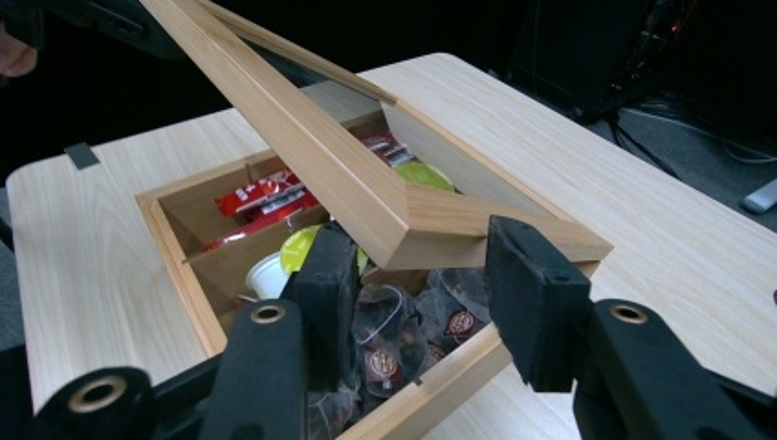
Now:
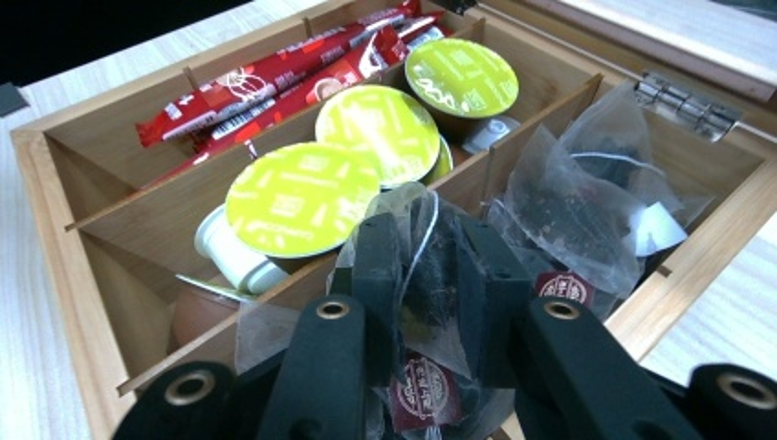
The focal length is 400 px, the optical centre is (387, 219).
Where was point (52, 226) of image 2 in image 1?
[173, 260]
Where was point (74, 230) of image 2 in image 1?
[187, 263]
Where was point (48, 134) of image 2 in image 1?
[159, 200]
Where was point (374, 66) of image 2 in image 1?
hidden
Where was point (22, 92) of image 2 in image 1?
[94, 151]
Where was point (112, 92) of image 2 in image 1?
[199, 176]
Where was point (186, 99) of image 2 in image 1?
[250, 187]
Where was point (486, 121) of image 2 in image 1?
hidden
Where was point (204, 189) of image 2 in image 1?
[258, 245]
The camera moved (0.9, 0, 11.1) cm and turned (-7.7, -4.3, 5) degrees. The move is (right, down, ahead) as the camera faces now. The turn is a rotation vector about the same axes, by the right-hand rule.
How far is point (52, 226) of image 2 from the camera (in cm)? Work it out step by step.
In image 1: (173, 260)
Lens distortion: small
Corrected for the turn = (173, 260) rotated by (7.7, 4.3, -5) degrees = (213, 222)
Shift in x = 213 - 52 = 161 px
Pixels from centre = 213 - 387 = -174 px
Depth = (focal length · move right - pixels from centre · move ahead) / shift = (400 · 0.9 - (-174) · 11.1) / 161 = (360 - (-1931.4)) / 161 = 2291.4 / 161 = 14.2 cm
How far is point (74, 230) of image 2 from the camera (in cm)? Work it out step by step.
In image 1: (187, 263)
Lens distortion: small
Corrected for the turn = (187, 263) rotated by (7.7, 4.3, -5) degrees = (227, 224)
Shift in x = 227 - 74 = 153 px
Pixels from centre = 227 - 387 = -160 px
Depth = (focal length · move right - pixels from centre · move ahead) / shift = (400 · 0.9 - (-160) · 11.1) / 153 = (360 - (-1776)) / 153 = 2136 / 153 = 14.0 cm
